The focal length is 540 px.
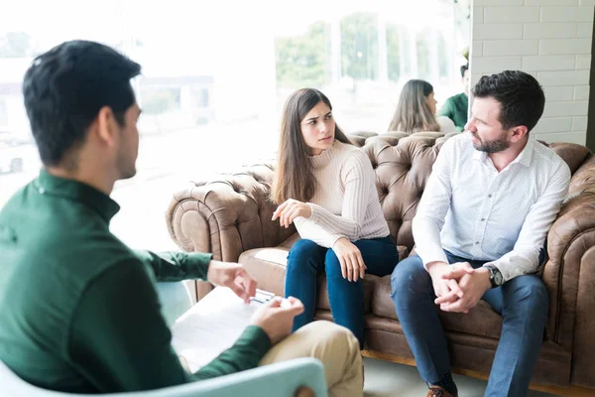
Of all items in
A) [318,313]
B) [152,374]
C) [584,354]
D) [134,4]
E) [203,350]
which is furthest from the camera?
[134,4]

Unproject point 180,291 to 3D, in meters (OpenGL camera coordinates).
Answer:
(-0.31, -0.25, -1.46)

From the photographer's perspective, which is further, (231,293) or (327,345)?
(231,293)

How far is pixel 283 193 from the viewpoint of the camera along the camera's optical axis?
2.24 metres

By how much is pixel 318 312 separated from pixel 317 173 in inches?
22.1

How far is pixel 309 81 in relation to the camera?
15.9 ft

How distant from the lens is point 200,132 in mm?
3643

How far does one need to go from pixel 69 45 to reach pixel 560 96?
9.21ft

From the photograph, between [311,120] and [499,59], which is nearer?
[311,120]

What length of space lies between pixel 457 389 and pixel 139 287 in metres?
1.54

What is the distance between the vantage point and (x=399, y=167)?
2.52 meters

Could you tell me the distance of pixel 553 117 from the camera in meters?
3.02

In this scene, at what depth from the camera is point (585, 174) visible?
210 cm

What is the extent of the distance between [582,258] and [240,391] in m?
1.25

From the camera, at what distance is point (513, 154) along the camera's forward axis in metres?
1.93

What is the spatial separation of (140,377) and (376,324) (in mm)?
1313

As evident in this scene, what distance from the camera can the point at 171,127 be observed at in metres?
3.33

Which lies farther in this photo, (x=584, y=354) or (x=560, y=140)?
(x=560, y=140)

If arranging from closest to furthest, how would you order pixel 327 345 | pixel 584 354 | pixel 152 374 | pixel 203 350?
pixel 152 374
pixel 327 345
pixel 203 350
pixel 584 354

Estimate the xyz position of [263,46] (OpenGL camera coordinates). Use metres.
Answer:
(-0.27, 1.22, -4.33)

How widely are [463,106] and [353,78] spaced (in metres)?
1.64

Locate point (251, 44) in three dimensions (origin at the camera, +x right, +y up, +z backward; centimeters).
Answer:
(-36, 120, -419)

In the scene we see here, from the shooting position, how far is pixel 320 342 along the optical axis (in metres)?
1.07
